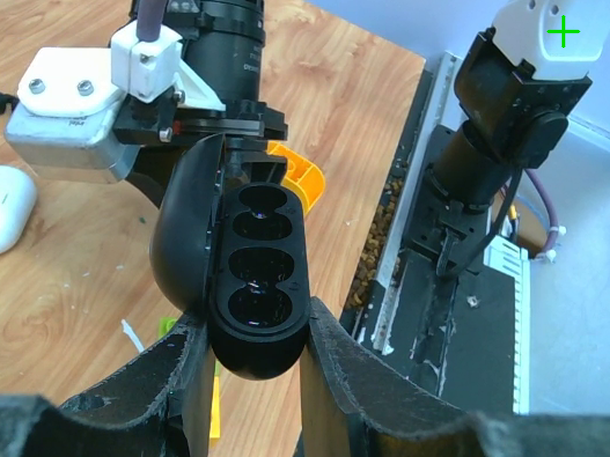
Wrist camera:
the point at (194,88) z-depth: 0.217 m
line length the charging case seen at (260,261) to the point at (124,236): 0.234 m
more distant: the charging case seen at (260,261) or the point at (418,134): the point at (418,134)
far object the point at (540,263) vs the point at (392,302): the point at (540,263)
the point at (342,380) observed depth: 0.087 m
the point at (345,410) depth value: 0.072 m
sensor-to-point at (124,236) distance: 0.332 m
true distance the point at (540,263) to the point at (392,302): 0.176 m
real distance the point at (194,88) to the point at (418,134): 0.384 m
